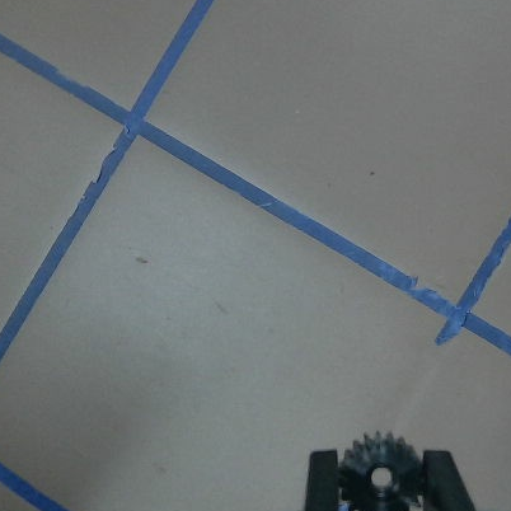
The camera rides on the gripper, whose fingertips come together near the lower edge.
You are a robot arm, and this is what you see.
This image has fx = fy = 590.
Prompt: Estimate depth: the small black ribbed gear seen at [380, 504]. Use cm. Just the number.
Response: 14.3

